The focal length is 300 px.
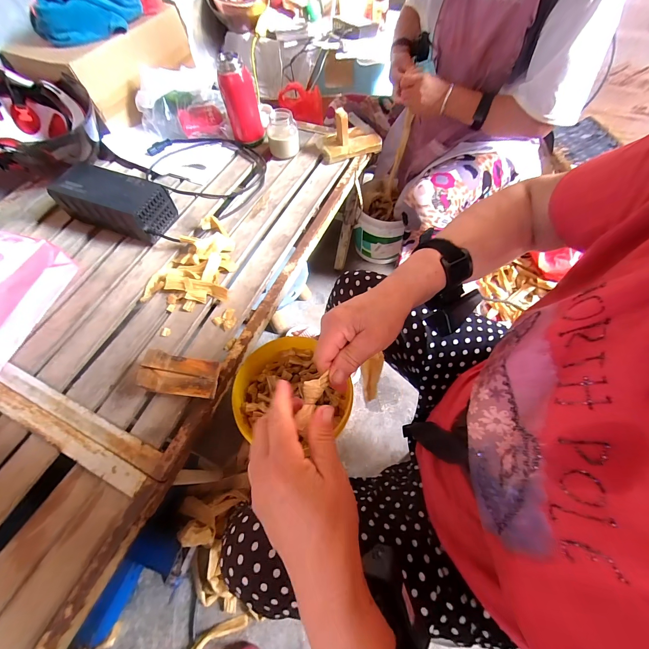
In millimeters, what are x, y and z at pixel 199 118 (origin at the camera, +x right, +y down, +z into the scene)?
(-316, -519, 734)

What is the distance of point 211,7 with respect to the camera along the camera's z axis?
1202 mm

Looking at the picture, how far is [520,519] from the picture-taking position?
0.199m

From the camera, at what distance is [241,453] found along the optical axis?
778 millimetres

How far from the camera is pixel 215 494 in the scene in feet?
2.434

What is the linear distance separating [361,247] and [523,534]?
980mm

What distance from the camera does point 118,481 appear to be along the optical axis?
448mm

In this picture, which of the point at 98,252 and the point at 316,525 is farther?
the point at 98,252

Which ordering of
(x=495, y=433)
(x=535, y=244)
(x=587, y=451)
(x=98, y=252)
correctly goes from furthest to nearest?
(x=98, y=252), (x=535, y=244), (x=495, y=433), (x=587, y=451)

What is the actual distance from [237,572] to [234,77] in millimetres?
882

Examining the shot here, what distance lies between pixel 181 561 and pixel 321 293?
31.27 inches

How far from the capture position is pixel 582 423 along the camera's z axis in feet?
0.596

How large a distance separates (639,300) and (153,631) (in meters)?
0.989

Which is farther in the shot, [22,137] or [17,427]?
[22,137]

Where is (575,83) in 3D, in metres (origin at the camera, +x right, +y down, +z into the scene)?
(0.497, -0.481, 0.580)

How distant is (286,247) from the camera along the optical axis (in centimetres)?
63.1

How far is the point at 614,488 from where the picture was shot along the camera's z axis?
154mm

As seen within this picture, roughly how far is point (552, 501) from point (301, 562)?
0.158 metres

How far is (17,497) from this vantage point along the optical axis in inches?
17.48

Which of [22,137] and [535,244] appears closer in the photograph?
[535,244]

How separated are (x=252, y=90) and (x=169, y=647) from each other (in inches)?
48.95

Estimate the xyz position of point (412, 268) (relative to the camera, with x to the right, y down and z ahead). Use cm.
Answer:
(8.9, -5.8, 29.7)

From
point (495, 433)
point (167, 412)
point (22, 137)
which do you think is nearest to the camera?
point (495, 433)
